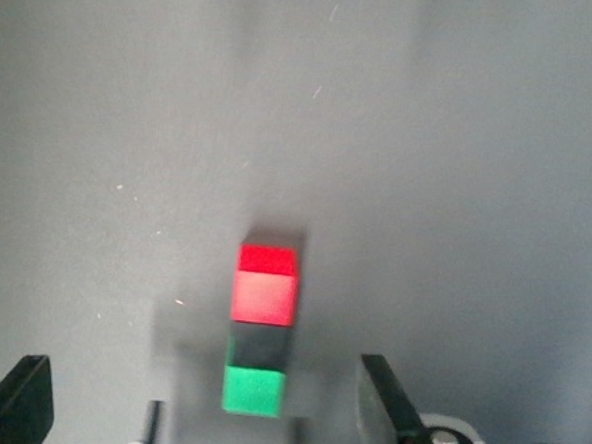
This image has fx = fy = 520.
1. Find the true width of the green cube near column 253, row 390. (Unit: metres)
0.04
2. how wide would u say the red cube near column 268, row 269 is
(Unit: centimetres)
4
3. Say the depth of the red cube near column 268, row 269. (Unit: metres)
0.30
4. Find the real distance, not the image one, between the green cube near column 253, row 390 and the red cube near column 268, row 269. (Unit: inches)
3
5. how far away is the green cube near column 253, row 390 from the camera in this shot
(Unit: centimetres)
32
